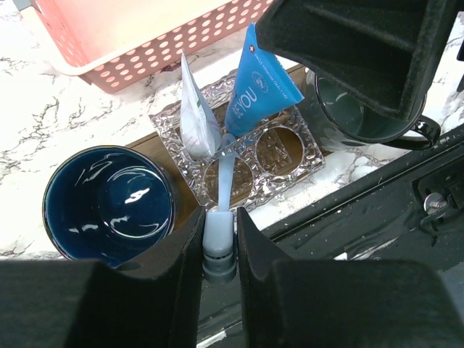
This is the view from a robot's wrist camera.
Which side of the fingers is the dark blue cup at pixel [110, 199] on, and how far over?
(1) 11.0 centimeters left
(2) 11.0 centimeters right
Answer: 1
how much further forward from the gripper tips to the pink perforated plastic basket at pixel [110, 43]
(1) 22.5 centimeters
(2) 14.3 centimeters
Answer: 1
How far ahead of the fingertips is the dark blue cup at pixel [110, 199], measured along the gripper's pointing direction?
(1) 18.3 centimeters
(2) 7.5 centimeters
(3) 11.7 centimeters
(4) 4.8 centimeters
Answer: 2
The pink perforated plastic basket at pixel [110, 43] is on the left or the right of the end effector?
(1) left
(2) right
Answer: 1
